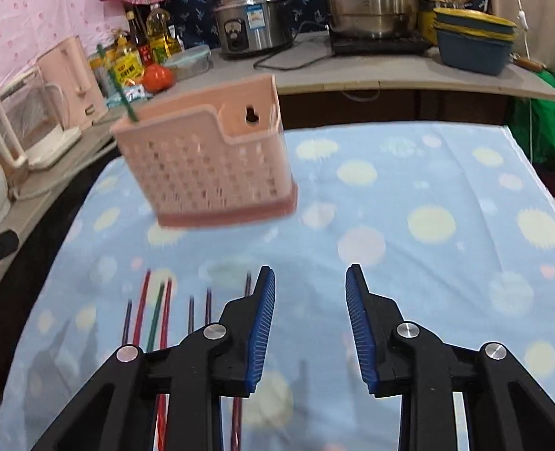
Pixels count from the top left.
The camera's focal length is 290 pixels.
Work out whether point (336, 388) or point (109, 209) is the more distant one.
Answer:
For point (336, 388) versus point (109, 209), the deeper object is point (109, 209).
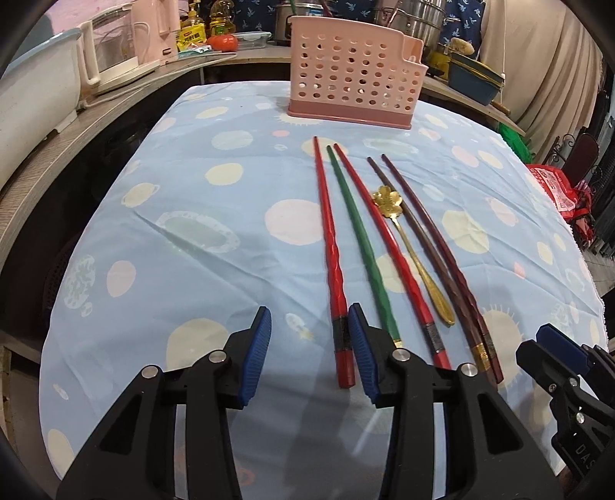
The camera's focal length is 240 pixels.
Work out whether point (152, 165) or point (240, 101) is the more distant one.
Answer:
For point (152, 165) versus point (240, 101), the deeper object is point (240, 101).
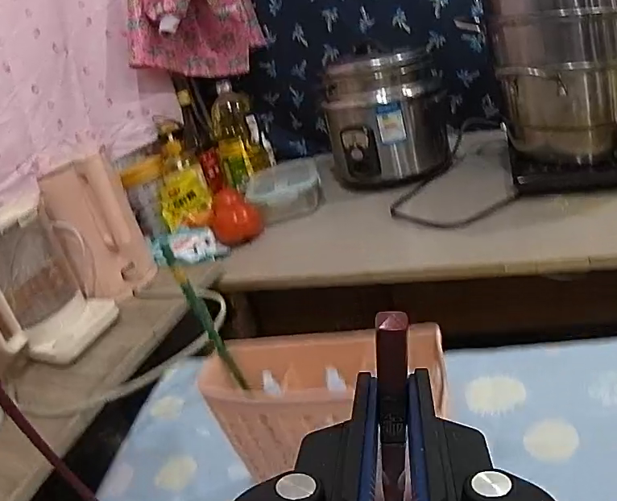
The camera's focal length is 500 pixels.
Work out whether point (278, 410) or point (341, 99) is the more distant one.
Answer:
For point (278, 410) versus point (341, 99), the deeper object is point (341, 99).
